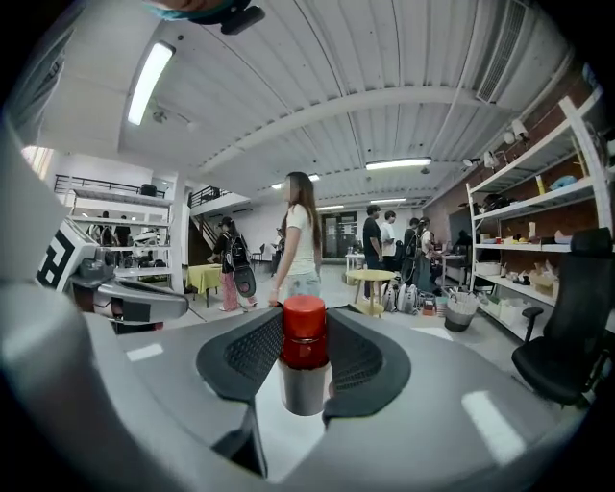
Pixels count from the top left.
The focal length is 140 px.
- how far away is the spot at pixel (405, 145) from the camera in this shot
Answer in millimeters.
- About 2163 mm.
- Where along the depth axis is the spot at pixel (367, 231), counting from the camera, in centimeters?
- Roughly 237.6 cm from the viewpoint.
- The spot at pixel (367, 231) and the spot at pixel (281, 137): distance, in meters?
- My estimate is 2.200 m.
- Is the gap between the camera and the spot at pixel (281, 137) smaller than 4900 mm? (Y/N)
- Y
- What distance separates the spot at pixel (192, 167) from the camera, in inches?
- Depth: 107.2 in.
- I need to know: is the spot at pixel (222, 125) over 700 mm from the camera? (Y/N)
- Y
